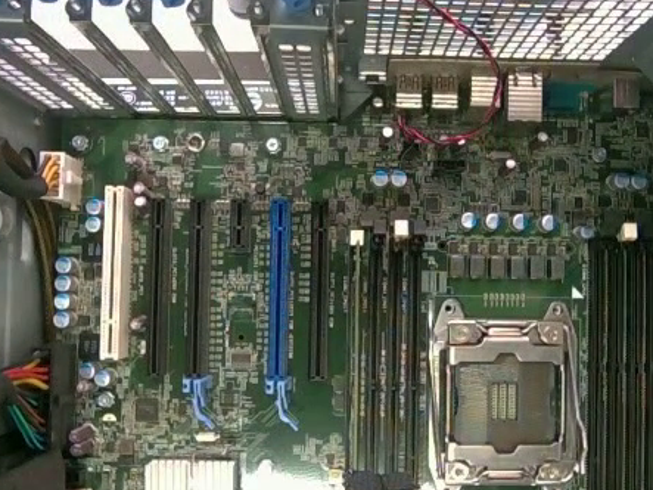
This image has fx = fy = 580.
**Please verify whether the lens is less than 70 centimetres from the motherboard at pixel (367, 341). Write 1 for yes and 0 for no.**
1

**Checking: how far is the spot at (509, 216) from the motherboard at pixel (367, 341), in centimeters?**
9.9 centimetres

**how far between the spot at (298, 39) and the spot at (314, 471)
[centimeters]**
20.7 centimetres

